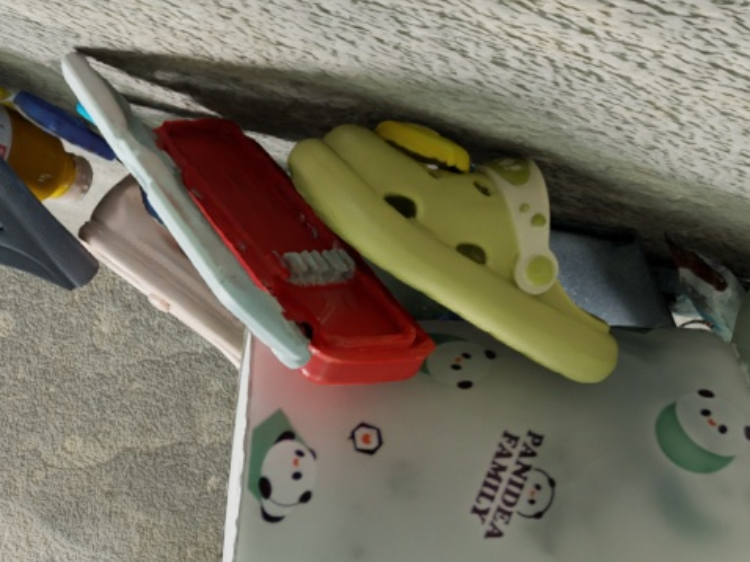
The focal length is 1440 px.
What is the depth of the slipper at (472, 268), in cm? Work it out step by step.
Edges: (289, 154), (618, 352)
Actual span across the line of sight: about 18.2 cm
Span in pixels = sqrt((618 - 289)^2 + (352 - 154)^2) = 384 px
Depth = focal length * actual span / span in pixels = 1440 * 18.2 / 384 = 68.2 cm
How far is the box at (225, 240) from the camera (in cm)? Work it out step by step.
Edges: (77, 52), (373, 383)
Actual span across the line of sight: about 22.0 cm
Span in pixels = sqrt((373 - 77)^2 + (383 - 52)^2) = 444 px
Depth = focal length * actual span / span in pixels = 1440 * 22.0 / 444 = 71.4 cm
